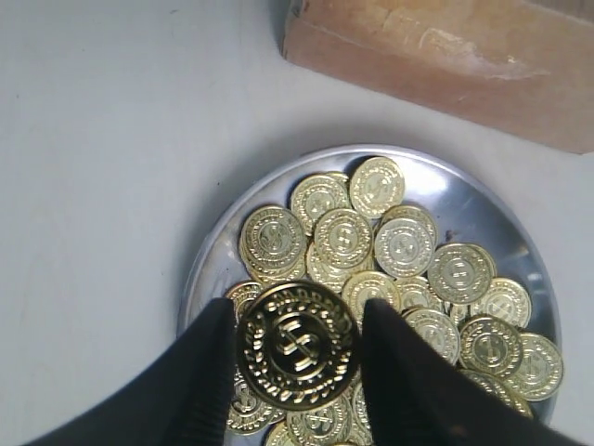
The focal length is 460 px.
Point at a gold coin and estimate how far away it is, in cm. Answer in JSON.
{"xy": [298, 334], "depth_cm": 11.8}
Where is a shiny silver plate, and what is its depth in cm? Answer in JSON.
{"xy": [469, 214], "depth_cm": 26.4}
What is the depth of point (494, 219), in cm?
26.3
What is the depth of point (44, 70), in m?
0.25
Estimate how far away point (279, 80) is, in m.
0.27
